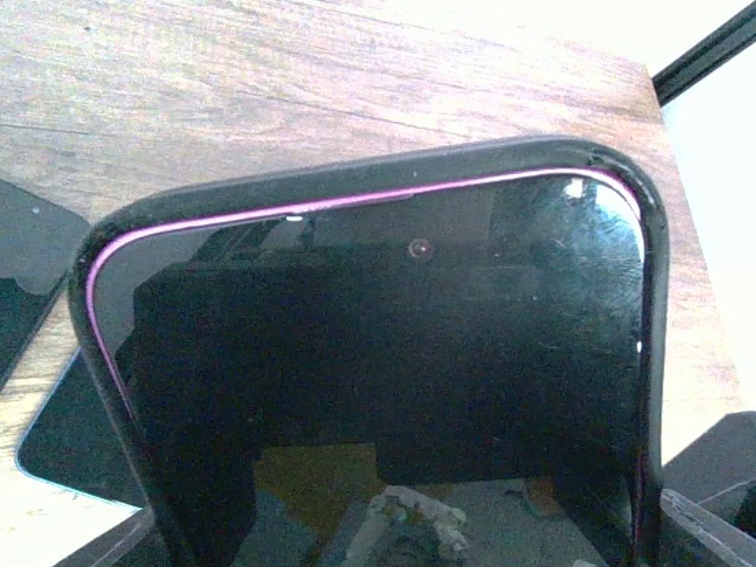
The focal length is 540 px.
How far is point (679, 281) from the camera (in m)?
0.563
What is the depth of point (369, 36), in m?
0.437
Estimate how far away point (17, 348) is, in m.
0.252
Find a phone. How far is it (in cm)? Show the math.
Position in the image: (403, 351)
Opposite edges: (102, 394), (660, 394)
Size in the image = 660 - 102 = 558 px
True size ~ 7.7 cm
Depth = focal length * true size / size in the image = 540 * 7.7 / 558 = 7.5 cm
